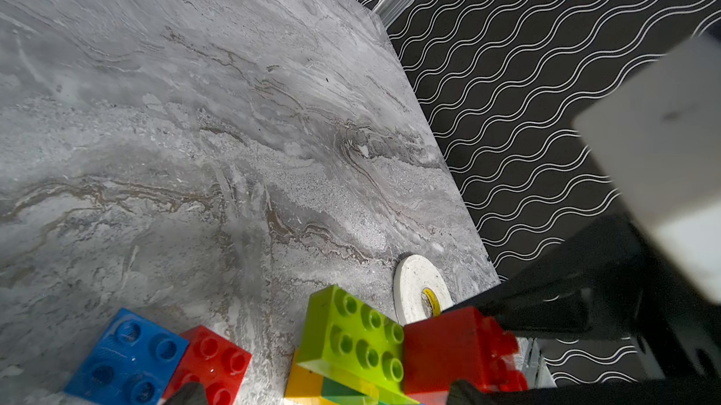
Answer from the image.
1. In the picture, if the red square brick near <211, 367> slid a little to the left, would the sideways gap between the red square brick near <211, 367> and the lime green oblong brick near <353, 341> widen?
yes
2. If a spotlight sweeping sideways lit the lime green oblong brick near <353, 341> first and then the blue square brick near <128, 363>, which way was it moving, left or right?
left
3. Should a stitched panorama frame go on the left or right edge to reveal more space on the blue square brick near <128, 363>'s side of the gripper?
left
